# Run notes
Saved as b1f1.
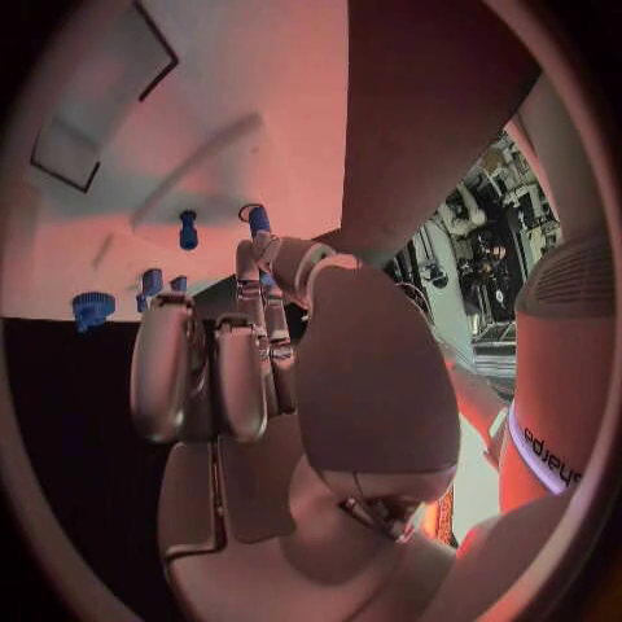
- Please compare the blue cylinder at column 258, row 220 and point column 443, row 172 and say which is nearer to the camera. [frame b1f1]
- The blue cylinder at column 258, row 220
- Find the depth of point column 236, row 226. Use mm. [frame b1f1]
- Approx. 139 mm
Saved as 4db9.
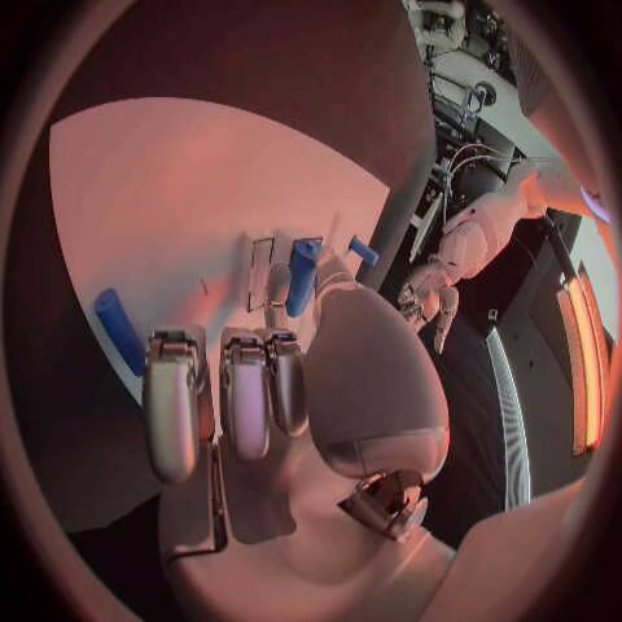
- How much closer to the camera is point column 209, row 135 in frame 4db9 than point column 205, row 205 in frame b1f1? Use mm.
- 39 mm
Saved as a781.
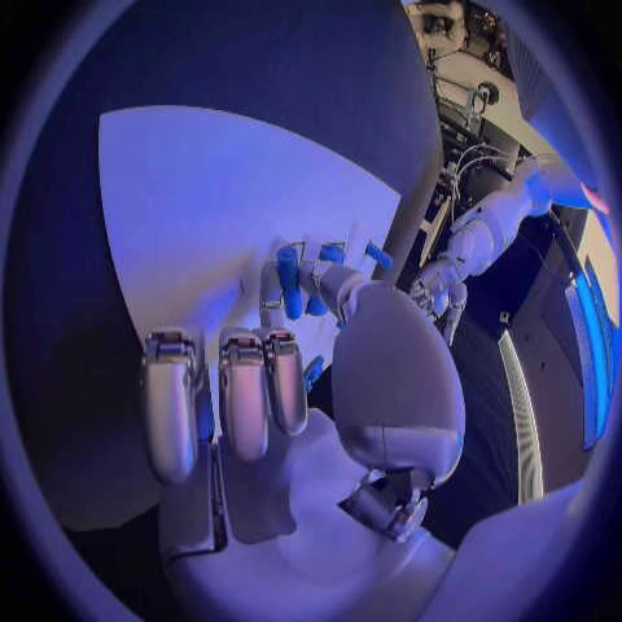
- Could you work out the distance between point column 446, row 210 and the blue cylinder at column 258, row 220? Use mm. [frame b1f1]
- Approx. 2465 mm
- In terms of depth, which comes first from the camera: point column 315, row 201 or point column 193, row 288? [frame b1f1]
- Point column 315, row 201
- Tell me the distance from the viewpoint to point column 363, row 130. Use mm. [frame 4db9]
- Approx. 142 mm
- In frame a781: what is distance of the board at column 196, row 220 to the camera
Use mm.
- Approx. 84 mm
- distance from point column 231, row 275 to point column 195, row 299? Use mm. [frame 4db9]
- Approx. 31 mm
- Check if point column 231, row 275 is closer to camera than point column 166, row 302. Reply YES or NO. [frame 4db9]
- NO
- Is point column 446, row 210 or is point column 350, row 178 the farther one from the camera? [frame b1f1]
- Point column 446, row 210
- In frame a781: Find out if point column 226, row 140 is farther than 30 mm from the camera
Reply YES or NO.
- YES
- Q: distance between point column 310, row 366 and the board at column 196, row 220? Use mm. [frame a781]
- Approx. 305 mm
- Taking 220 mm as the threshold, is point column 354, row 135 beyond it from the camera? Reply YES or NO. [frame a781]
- NO
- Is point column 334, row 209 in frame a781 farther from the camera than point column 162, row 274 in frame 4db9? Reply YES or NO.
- YES
